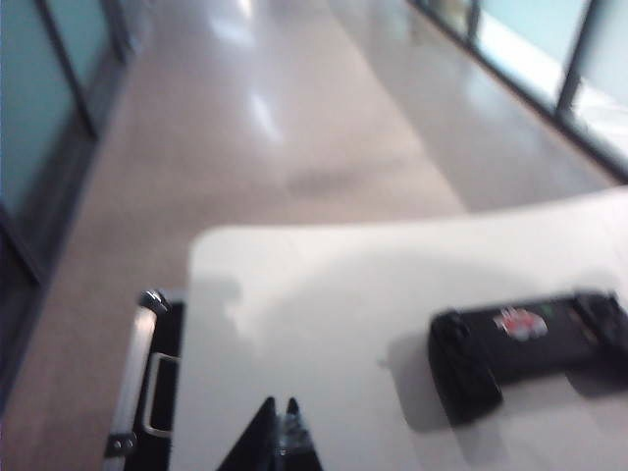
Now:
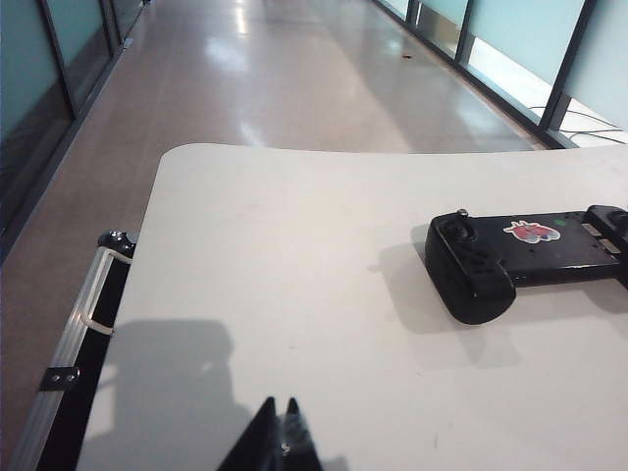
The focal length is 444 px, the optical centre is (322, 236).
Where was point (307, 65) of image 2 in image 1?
[315, 57]
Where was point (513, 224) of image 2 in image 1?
[504, 313]
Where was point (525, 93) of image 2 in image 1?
[538, 73]
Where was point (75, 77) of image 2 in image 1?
[90, 91]
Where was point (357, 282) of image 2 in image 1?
[369, 380]
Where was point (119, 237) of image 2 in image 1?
[157, 298]
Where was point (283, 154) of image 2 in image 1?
[298, 236]
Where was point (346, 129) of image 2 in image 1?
[358, 126]
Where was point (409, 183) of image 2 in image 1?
[413, 261]
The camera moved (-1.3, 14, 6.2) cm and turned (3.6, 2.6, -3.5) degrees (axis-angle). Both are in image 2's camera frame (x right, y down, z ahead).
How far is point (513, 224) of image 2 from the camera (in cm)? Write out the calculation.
In image 1: (504, 313)
Lens distortion: small
Without the rotation = (504, 313) rotated by (-3.6, -2.6, 3.5) degrees = (477, 351)
Parallax in y = 351 - 224 = 127 px
Pixels from centre = 351 - 236 = 115 px
Depth = (focal length * move down - pixels from centre * move ahead) / parallax = (444 * 14 - 115 * 6.2) / 127 = (6216 - 713) / 127 = 5503 / 127 = 43.3 cm
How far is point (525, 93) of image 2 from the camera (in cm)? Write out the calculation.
In image 1: (538, 73)
Lens distortion: small
Without the rotation = (538, 73) rotated by (-3.6, -2.6, 3.5) degrees = (518, 119)
Parallax in y = 119 - 93 = 26 px
Pixels from centre = 119 - 236 = -117 px
Depth = (focal length * move down - pixels from centre * move ahead) / parallax = (444 * 14 - (-117) * 6.2) / 26 = (6216 - (-725.4)) / 26 = 6941.4 / 26 = 267.0 cm
